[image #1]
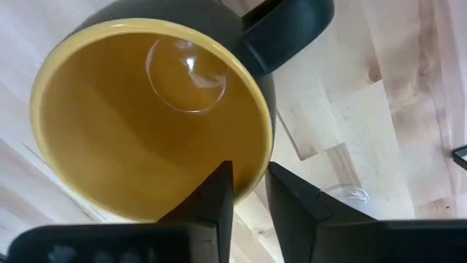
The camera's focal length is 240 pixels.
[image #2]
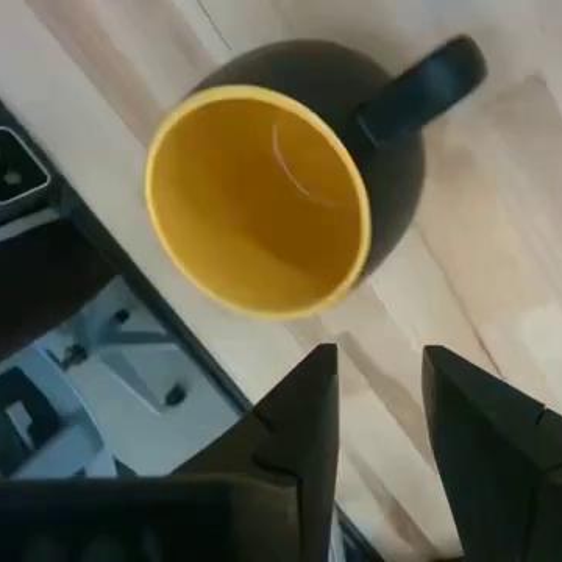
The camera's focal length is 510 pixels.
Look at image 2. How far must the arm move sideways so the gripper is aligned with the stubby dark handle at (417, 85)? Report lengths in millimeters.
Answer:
12 millimetres right
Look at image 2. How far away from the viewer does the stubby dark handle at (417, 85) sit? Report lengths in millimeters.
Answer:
160 millimetres
